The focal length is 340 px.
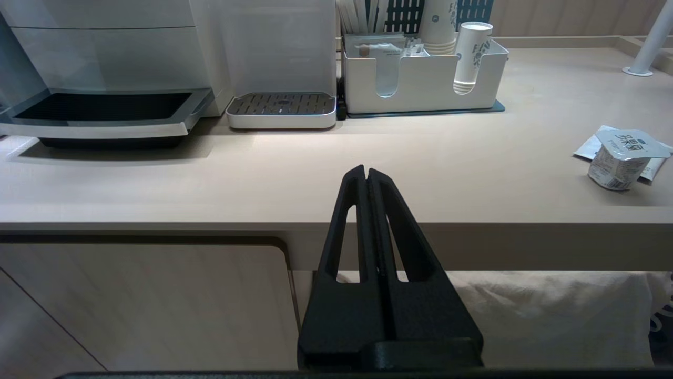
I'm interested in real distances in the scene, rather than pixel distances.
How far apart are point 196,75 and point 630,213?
0.65 metres

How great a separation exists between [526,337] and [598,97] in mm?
518

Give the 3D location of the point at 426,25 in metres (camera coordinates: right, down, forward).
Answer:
(0.164, -0.303, 0.611)

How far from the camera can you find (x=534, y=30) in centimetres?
91.6

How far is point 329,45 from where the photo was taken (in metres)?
0.58

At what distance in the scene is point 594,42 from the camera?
0.91 meters

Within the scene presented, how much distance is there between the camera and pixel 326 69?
1.998ft

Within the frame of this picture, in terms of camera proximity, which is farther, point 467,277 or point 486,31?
point 467,277

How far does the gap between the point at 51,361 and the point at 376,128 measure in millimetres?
775

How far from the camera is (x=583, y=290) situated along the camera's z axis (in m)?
0.69

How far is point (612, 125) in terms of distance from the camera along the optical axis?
23.06 inches

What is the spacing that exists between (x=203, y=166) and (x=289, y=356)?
375 millimetres

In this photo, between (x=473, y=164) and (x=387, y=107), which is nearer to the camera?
(x=473, y=164)

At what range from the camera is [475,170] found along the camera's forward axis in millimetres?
487

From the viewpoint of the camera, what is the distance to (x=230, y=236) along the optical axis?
43.3 cm

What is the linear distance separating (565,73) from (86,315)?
3.511ft

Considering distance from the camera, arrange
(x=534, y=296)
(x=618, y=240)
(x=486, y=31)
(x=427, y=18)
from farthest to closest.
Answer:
(x=534, y=296) > (x=427, y=18) > (x=486, y=31) > (x=618, y=240)

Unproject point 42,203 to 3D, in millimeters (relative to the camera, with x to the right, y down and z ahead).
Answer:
(-388, 13, 452)

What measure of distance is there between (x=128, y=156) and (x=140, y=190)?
10.6cm

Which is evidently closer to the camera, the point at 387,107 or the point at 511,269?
the point at 511,269

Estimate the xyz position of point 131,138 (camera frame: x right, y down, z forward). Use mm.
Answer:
(-318, -87, 532)

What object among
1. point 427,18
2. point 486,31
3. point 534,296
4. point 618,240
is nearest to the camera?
point 618,240

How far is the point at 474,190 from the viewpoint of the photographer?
1.485ft
